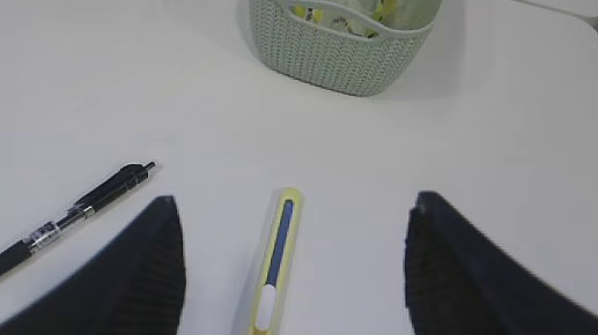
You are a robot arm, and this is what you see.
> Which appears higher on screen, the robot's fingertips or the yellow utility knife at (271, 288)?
The robot's fingertips
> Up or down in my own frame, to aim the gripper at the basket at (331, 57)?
Down
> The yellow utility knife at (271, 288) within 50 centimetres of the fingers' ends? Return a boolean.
True
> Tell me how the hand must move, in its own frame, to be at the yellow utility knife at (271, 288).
Left 1.0 centimetres, then down 18.2 centimetres, then forward 16.9 centimetres
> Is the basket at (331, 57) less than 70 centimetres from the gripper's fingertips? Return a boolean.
True
